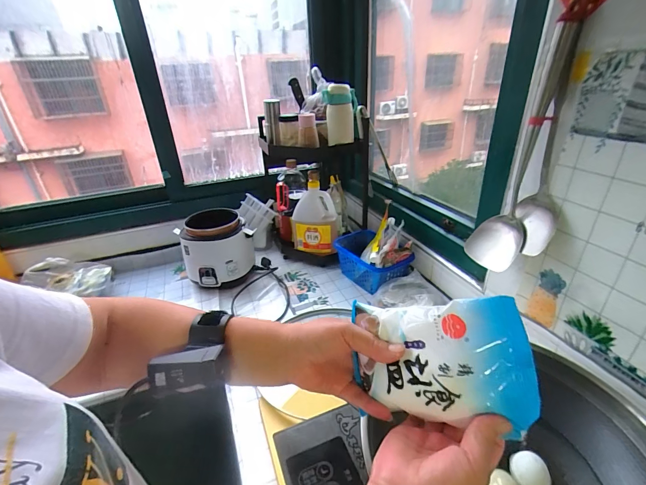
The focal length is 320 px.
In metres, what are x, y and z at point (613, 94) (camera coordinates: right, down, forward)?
(0.378, -0.192, 0.421)

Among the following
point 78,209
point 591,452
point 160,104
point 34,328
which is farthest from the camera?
point 78,209

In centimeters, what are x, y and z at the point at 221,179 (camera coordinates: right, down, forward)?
(-35.9, -22.1, 114.4)

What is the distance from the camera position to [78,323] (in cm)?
28.7

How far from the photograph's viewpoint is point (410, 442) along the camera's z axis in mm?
271

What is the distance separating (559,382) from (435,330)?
0.311 m

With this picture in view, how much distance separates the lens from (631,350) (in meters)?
0.457

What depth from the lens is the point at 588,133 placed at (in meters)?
0.454

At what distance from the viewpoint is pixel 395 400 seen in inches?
11.76

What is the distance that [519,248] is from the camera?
53.5 centimetres

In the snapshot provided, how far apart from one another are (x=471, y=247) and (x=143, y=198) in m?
1.043

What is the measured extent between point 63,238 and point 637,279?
137.4 centimetres

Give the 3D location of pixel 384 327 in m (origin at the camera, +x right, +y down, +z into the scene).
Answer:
(0.061, 0.083, 0.317)

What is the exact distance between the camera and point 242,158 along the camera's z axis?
1.137 m

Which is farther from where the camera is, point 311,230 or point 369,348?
point 311,230

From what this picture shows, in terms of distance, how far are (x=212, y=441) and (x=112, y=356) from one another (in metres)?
0.413

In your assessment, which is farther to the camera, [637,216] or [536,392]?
[637,216]

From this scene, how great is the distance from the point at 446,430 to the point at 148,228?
109.0 cm

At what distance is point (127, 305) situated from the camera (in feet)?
1.093

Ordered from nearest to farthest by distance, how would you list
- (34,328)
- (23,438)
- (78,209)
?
1. (23,438)
2. (34,328)
3. (78,209)

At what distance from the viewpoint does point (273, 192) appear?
1156 mm

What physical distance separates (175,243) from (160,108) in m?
0.428

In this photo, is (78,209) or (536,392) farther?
(78,209)
